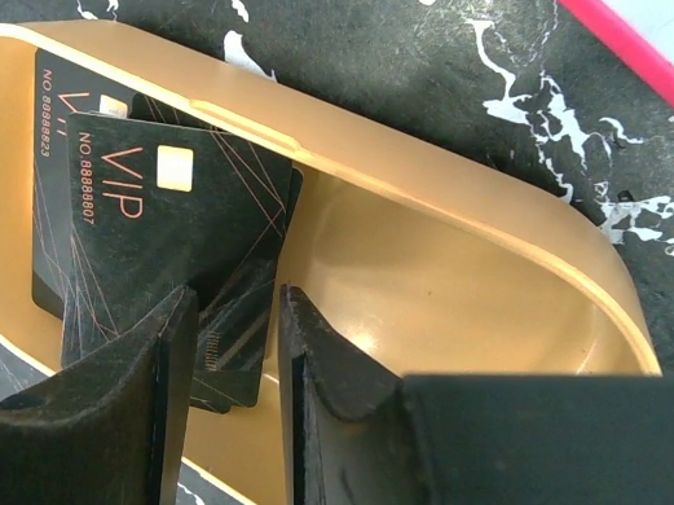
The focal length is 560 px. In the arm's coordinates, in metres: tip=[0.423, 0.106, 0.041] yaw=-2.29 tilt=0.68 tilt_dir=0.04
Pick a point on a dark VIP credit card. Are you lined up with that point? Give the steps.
Dark VIP credit card: at (180, 190)
Going straight down, the gripper lands at: (239, 293)
Gap right in the image ≈ -0.013 m
Gap up in the image ≈ 0.030 m
Image right, in the arm's axes = (cos(yaw), sin(yaw)) = (cos(-2.29), sin(-2.29)) = (-0.659, -0.752)
Image up, in the arm's axes = (-sin(yaw), cos(yaw)) = (0.752, -0.659)
Move = gap right × image right + gap up × image up = -0.013 × (-0.659, -0.752) + 0.030 × (0.752, -0.659) = (0.031, -0.010) m
Target = tip + move = (0.423, 0.106) + (0.031, -0.010) = (0.454, 0.096) m
Length of the move = √(0.031² + (-0.010)²) = 0.033 m
Lined up (within 0.02 m)? 0.033 ≥ 0.02, so no
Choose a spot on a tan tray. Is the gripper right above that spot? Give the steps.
Tan tray: at (450, 266)
Going straight down, the gripper lands at: (239, 293)
Gap right in the image ≈ 0.050 m
Gap up in the image ≈ 0.012 m
Image right, in the arm's axes = (cos(yaw), sin(yaw)) = (cos(-2.29), sin(-2.29)) = (-0.659, -0.752)
Image up, in the arm's axes = (-sin(yaw), cos(yaw)) = (0.752, -0.659)
Move = gap right × image right + gap up × image up = 0.050 × (-0.659, -0.752) + 0.012 × (0.752, -0.659) = (-0.024, -0.046) m
Target = tip + move = (0.423, 0.106) + (-0.024, -0.046) = (0.399, 0.060) m
Length of the move = √((-0.024)² + (-0.046)²) = 0.052 m
Lined up (within 0.02 m)? 0.052 ≥ 0.02, so no
